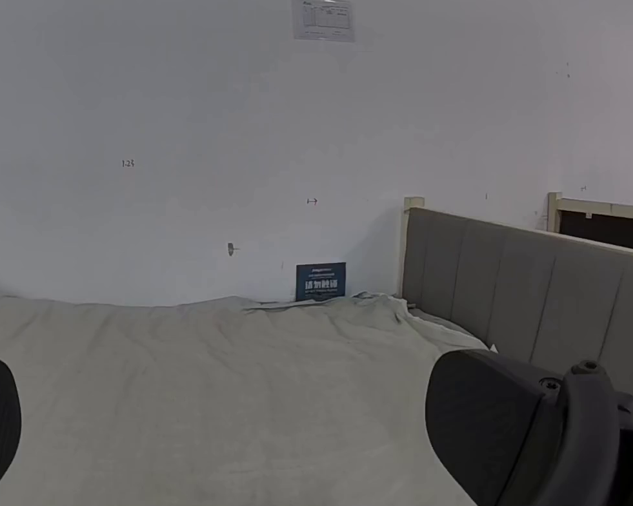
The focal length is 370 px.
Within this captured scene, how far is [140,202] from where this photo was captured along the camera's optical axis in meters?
1.07

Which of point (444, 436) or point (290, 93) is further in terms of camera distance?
point (290, 93)

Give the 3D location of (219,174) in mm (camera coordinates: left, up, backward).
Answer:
(305, 248, -1117)

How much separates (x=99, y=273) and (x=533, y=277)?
1.21 metres

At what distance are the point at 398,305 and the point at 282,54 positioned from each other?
87.5 centimetres

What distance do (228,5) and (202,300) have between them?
1.01 m

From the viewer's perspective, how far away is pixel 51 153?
37.21 inches

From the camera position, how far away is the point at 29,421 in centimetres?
45.6

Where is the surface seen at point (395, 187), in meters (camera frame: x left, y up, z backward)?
(-0.288, 0.222, -1.292)

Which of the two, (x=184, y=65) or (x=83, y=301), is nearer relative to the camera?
(x=184, y=65)

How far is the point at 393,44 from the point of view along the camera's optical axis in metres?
1.18

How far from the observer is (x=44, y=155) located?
3.079 feet

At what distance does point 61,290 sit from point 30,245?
19.3 centimetres

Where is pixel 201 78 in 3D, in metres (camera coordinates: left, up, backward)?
(0.354, 0.554, -1.030)

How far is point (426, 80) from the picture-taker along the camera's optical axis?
124.3 centimetres

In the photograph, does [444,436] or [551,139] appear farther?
[551,139]

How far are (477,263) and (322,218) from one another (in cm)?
55.7

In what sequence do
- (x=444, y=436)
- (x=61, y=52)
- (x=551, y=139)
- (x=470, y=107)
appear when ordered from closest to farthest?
1. (x=444, y=436)
2. (x=61, y=52)
3. (x=470, y=107)
4. (x=551, y=139)

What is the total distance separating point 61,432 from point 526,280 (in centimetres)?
88.0

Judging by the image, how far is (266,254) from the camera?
1.22 metres

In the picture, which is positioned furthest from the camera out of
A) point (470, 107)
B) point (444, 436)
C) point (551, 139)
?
point (551, 139)

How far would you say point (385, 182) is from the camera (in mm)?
1277

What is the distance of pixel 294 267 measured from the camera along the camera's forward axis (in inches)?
49.24
